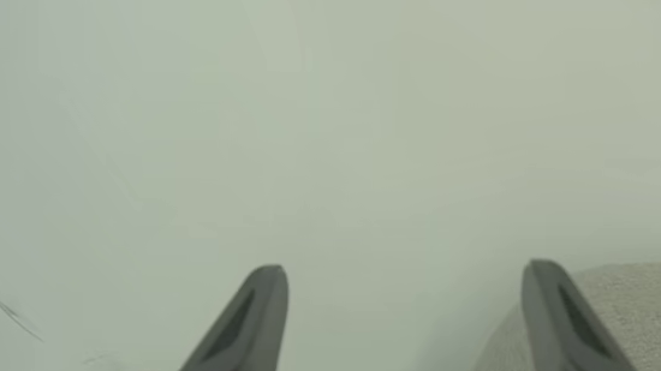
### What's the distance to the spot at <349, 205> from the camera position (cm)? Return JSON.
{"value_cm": 52.5}

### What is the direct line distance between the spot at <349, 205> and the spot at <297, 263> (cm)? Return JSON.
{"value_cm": 7.9}

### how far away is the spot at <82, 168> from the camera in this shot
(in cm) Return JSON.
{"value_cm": 54.3}

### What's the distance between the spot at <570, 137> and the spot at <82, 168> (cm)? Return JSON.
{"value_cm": 41.1}

